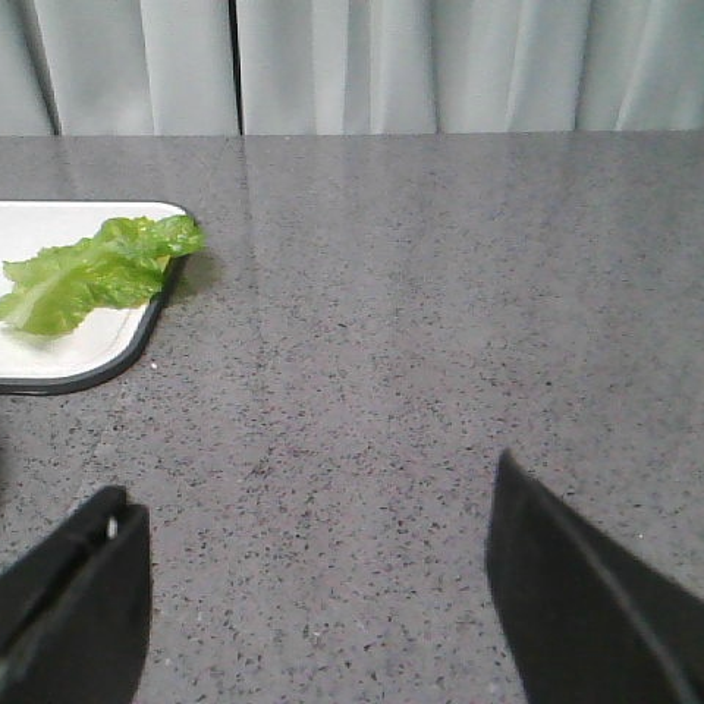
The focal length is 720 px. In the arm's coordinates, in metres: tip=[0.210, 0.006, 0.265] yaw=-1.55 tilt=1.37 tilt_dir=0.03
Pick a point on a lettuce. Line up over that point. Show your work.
Lettuce: pixel (96, 270)
Going straight down, the gripper lands: below the image
Gap right in the image: about -0.147 m
Gap up in the image: about 0.344 m
Image right, in the arm's axes = (cos(yaw), sin(yaw)) = (cos(-1.55), sin(-1.55)) = (0.021, -1.000)
Image up, in the arm's axes = (-sin(yaw), cos(yaw)) = (1.000, 0.021)
Move = gap right * image right + gap up * image up = -0.147 * (0.021, -1.000) + 0.344 * (1.000, 0.021) = (0.341, 0.154) m
Goal = tip + move = (0.210, 0.006) + (0.341, 0.154) = (0.551, 0.160) m
Length of the move = sqrt(0.341^2 + 0.154^2) = 0.374 m
Lined up before the move (within 0.02 m)? 0.374 >= 0.02, so no
